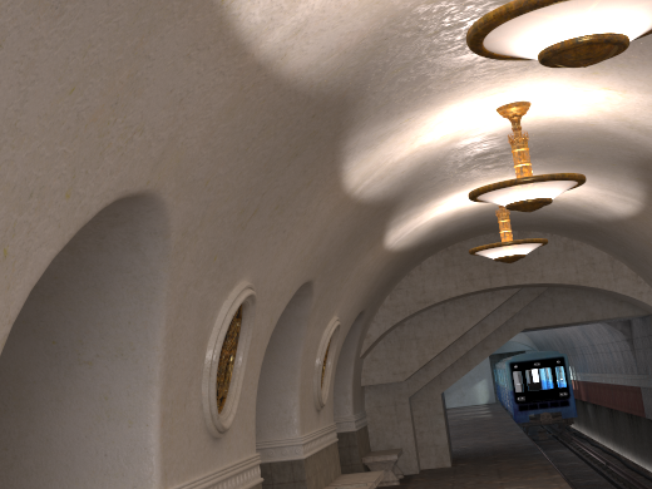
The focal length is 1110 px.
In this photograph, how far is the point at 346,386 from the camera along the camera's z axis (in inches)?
743

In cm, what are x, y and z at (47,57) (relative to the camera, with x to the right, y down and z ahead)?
(-101, -68, 393)

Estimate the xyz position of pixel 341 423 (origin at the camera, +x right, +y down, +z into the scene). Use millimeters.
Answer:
(248, 2990, 18841)

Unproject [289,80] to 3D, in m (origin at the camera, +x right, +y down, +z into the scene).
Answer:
(-0.22, -0.95, 6.45)

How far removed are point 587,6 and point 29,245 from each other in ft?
8.38

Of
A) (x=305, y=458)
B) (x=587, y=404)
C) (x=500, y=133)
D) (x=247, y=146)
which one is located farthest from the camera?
(x=587, y=404)

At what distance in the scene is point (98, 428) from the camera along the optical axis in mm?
7075

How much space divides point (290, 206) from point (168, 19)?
426 centimetres

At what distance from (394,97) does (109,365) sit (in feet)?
9.67

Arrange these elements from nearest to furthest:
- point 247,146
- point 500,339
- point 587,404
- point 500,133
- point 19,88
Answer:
point 19,88 → point 247,146 → point 500,133 → point 500,339 → point 587,404

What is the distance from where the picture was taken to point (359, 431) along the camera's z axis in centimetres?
1934

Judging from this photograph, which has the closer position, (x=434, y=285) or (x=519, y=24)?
(x=519, y=24)

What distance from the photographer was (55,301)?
6796 mm

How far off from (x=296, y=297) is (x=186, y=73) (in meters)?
7.22

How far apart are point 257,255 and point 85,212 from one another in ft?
12.4

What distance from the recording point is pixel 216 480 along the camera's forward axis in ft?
27.7

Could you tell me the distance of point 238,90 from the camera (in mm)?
5945

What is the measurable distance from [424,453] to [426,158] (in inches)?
454

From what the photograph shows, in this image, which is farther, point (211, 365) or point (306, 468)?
point (306, 468)

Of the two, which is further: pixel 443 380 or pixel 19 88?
pixel 443 380

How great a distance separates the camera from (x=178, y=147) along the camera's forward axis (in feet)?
18.8

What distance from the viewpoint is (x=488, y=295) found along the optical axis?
66.3 feet

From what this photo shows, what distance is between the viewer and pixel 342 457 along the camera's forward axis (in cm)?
1879
